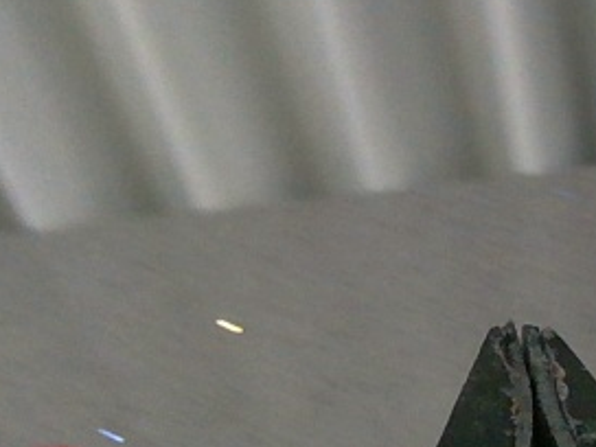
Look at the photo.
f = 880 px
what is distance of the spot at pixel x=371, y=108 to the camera Close to 61.8 centimetres.
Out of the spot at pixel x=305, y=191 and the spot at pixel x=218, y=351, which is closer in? Pretty sure it's the spot at pixel x=218, y=351.
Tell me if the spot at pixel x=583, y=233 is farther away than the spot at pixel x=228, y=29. No.
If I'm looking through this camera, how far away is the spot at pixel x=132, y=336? That's 59.0 centimetres.
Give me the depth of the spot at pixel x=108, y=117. Its depth is about 71.2 centimetres.
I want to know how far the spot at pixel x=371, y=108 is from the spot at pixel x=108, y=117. Around 22.1 centimetres, point to point.
